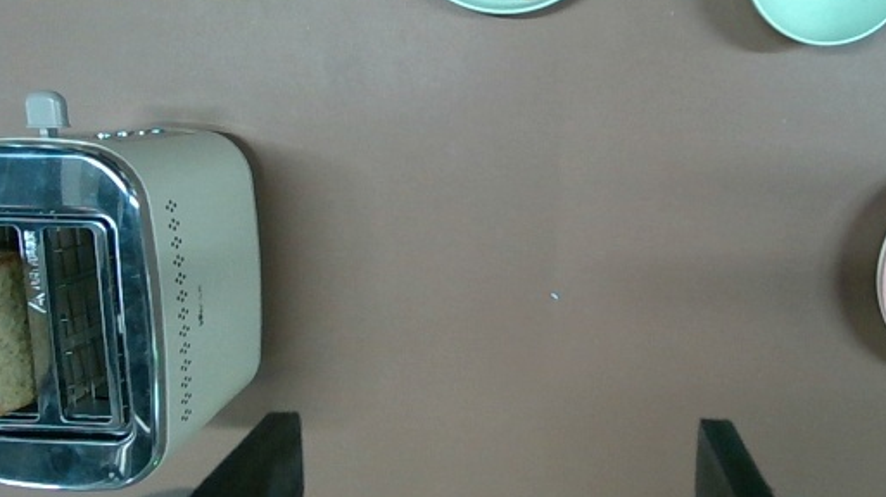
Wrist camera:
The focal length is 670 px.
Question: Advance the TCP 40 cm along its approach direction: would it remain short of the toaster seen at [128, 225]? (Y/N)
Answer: N

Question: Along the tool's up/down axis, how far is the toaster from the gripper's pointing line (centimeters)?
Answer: up: 2.3 cm

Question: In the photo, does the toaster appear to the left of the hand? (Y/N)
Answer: Y

